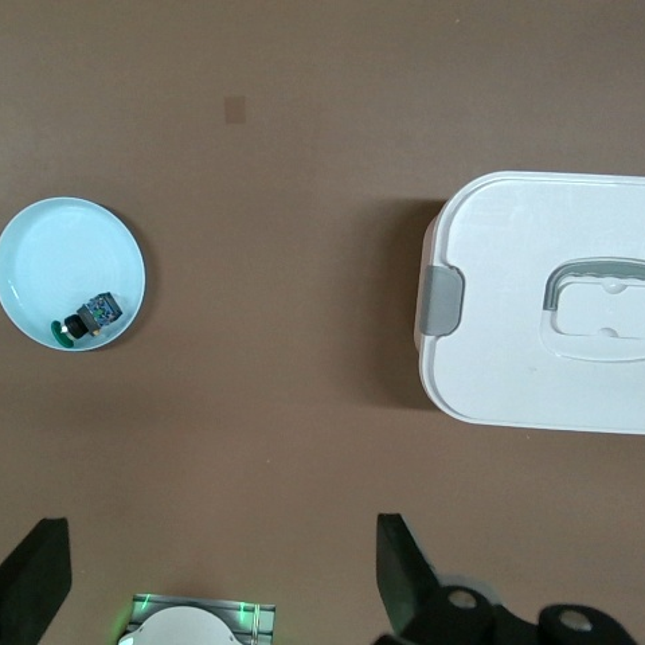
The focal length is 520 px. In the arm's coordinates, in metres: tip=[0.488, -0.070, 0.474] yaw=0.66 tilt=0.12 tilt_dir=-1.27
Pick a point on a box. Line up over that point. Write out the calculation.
Box: pixel (558, 303)
Going straight down, the gripper lands at: (267, 300)
Offset right in the image ≈ 0.270 m
Offset up in the image ≈ 0.017 m
Image right, in the arm's axes = (cos(yaw), sin(yaw)) = (cos(0.66), sin(0.66)) = (0.790, 0.613)
Image up, in the arm's axes = (-sin(yaw), cos(yaw)) = (-0.613, 0.790)
Move = offset right × image right + offset up × image up = 0.270 × (0.790, 0.613) + 0.017 × (-0.613, 0.790) = (0.203, 0.179) m
Goal = tip + move = (0.488, -0.070) + (0.203, 0.179) = (0.691, 0.109) m
Length of the move = √(0.203² + 0.179²) = 0.271 m
Lined up already (within 0.02 m)? 0.271 ≥ 0.02, so no
